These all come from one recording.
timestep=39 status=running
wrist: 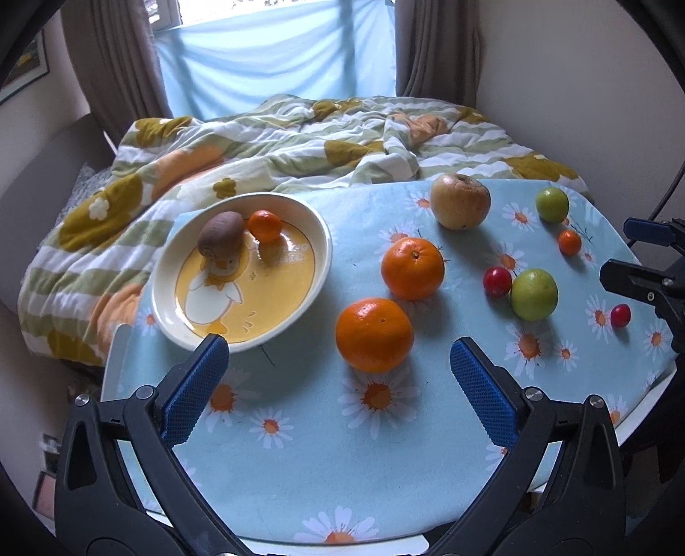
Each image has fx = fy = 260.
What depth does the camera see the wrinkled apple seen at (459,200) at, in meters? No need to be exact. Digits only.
0.25
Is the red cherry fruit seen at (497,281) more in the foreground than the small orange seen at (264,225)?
yes
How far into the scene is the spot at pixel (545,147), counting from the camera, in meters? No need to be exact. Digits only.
0.78
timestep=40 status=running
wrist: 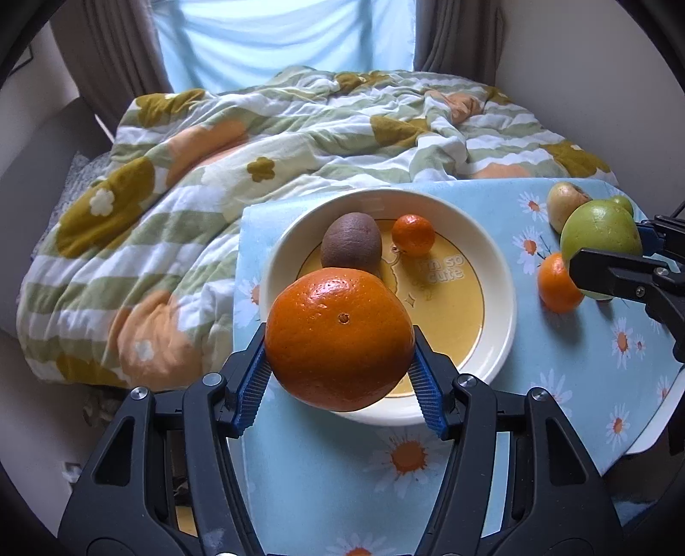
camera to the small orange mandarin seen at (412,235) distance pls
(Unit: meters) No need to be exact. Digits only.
0.21
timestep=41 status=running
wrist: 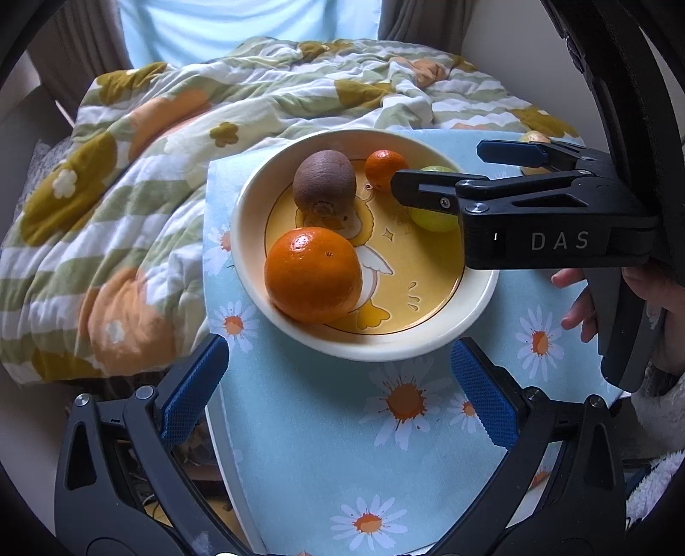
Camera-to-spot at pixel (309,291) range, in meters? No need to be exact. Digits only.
0.14
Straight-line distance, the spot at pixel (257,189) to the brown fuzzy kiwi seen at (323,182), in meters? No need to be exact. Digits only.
0.05
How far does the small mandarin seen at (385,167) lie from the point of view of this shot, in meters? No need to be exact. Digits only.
0.20
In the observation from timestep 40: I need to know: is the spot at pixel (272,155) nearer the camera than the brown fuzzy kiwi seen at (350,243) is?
no
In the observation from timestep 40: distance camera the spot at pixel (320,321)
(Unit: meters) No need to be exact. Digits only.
0.08
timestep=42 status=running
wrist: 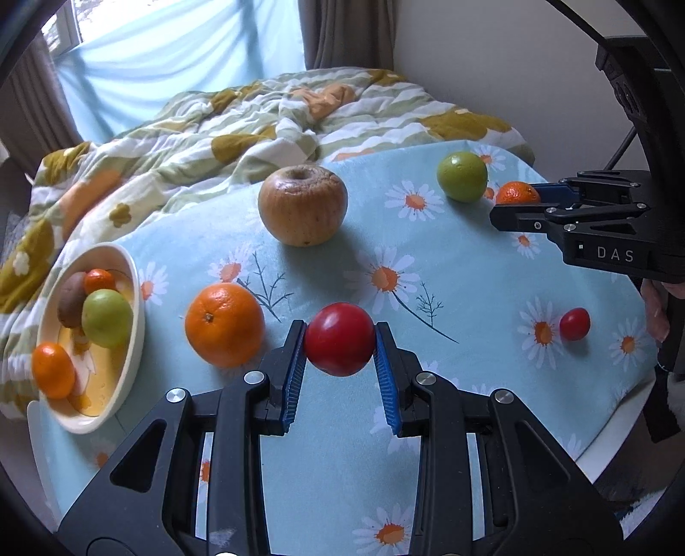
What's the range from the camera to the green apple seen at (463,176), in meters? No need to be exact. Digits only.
0.23
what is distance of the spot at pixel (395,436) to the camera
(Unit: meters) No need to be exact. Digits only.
0.15
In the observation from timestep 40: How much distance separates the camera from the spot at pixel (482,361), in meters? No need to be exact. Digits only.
0.16
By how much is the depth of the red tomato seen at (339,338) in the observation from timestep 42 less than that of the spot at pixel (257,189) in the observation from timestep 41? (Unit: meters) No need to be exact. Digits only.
0.09
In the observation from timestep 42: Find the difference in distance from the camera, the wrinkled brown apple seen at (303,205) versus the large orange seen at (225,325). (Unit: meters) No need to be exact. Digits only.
0.03
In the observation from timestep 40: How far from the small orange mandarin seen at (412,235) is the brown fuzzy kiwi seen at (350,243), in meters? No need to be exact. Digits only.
0.05
